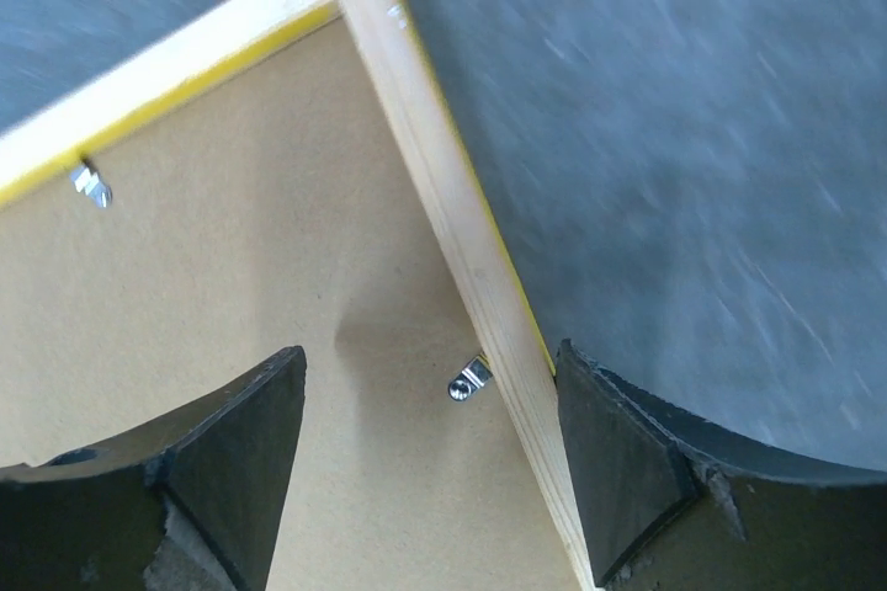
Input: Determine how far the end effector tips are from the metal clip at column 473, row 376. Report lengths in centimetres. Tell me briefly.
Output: My estimate: 2.5 cm.
